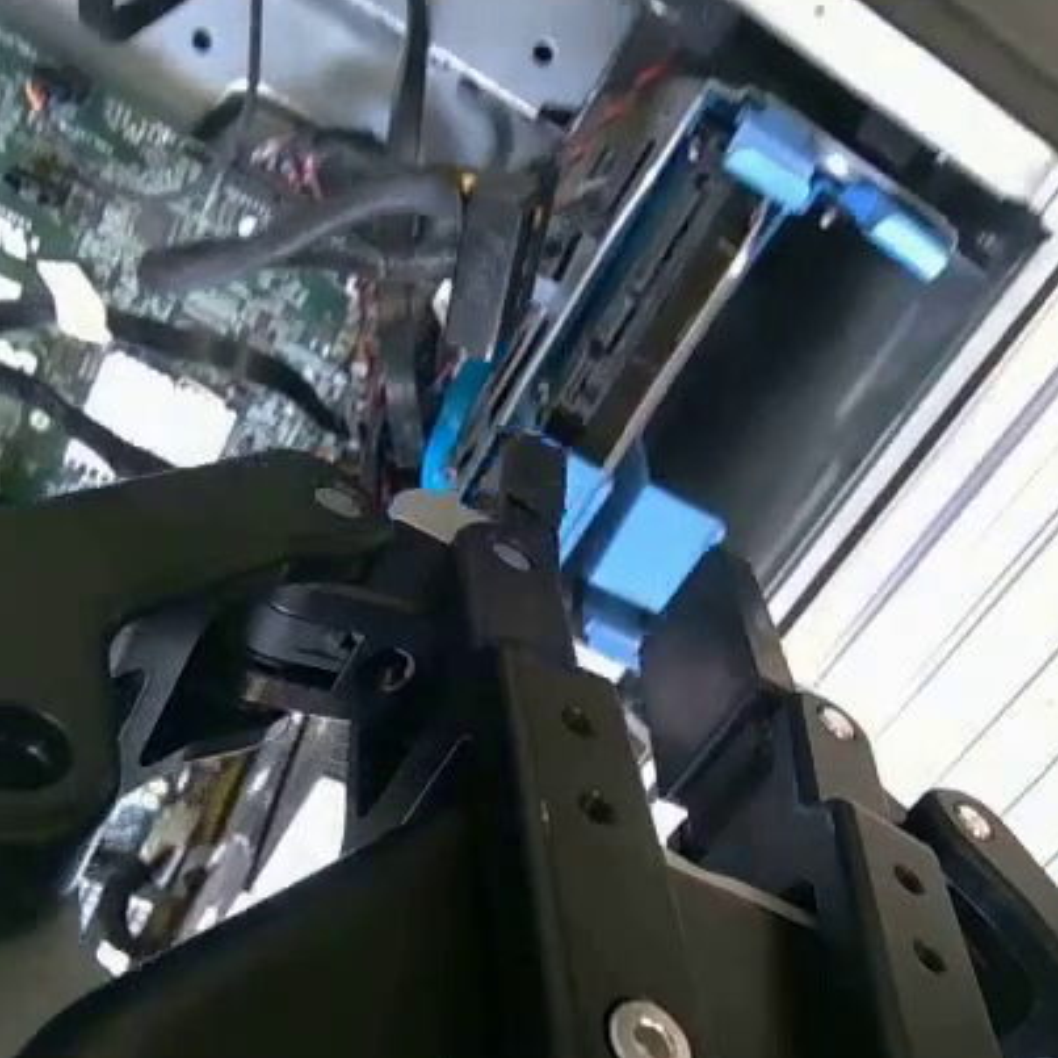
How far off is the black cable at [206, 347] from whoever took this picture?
22.7 cm
